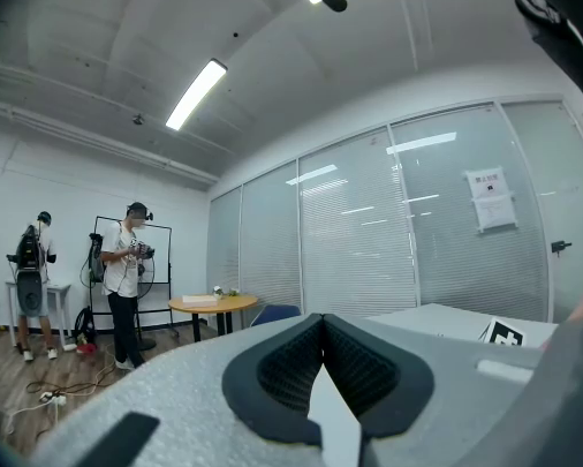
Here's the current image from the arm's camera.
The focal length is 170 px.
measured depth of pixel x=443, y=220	1.02 m
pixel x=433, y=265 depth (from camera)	1.03 m
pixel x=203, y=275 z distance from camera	3.11 m
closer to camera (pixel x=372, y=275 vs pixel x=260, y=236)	pixel x=372, y=275
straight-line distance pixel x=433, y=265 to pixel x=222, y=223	2.93 m
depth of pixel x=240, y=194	2.69 m
